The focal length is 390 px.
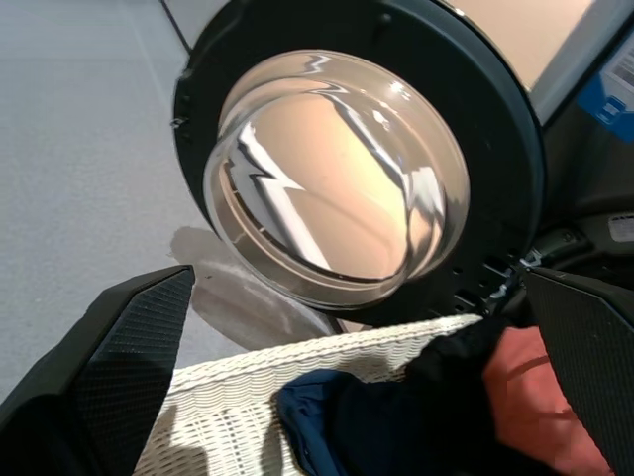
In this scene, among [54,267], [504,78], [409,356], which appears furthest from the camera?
[54,267]

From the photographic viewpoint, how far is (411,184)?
34.3cm

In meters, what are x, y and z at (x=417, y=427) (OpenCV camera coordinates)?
(0.092, 0.167, 0.341)

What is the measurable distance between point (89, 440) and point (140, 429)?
1.8cm

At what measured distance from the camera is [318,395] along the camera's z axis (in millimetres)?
331

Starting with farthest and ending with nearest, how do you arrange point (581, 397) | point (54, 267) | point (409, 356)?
point (54, 267) → point (409, 356) → point (581, 397)

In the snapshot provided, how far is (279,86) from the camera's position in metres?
0.348

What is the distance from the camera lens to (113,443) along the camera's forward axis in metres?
0.070

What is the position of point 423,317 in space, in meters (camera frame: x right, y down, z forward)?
(0.135, 0.095, 0.474)

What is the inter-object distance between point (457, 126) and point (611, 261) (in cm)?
19.5

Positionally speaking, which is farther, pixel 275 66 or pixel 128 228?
pixel 128 228

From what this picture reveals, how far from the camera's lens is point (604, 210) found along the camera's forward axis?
337 millimetres

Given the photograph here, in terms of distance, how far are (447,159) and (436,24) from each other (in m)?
0.104

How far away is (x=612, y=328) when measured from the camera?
3.06 inches

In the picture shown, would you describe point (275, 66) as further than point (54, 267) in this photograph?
No

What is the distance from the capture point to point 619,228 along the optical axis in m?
0.333

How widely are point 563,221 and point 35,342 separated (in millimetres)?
730

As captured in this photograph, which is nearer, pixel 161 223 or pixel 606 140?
pixel 606 140

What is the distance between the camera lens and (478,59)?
280mm

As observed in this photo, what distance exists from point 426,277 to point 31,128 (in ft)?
3.063

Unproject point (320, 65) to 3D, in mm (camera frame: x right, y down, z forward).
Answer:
(6, -146, 324)

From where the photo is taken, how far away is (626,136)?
30.9 cm

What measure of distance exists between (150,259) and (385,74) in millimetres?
597
